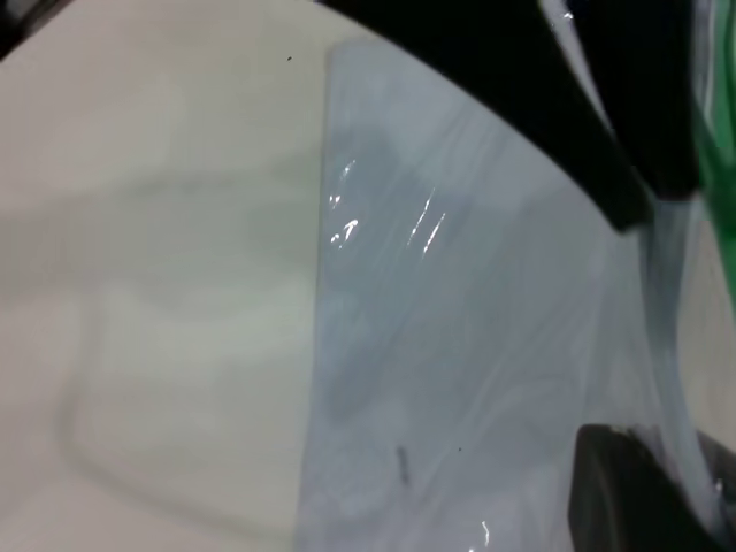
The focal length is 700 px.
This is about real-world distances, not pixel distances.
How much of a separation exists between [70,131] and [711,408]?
345 mm

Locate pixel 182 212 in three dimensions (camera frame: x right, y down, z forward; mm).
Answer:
(-91, -35, 355)

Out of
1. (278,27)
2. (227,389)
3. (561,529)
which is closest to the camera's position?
(561,529)

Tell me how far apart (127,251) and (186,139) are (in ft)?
0.226

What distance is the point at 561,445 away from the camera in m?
0.253

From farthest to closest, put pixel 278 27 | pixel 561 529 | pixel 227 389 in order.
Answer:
1. pixel 278 27
2. pixel 227 389
3. pixel 561 529

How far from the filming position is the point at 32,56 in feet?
1.391

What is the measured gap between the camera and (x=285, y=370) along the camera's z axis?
306 mm

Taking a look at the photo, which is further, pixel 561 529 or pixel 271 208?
pixel 271 208

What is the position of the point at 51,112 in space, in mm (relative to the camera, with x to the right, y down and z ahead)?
(-177, -97, 402)

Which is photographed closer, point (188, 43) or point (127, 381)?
point (127, 381)

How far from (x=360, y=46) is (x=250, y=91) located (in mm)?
64

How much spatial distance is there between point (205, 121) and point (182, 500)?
196mm

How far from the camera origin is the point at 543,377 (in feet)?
0.842

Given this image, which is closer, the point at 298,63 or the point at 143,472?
the point at 143,472

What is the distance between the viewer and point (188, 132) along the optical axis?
0.376 metres

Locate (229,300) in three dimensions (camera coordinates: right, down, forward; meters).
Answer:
(-0.062, 0.009, 0.327)

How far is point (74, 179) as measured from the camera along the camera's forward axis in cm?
37.8

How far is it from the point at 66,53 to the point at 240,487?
0.937 ft

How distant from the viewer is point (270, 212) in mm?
343

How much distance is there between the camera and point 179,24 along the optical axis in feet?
1.342

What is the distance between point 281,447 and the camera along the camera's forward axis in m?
0.291

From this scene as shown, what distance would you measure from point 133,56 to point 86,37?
0.130ft
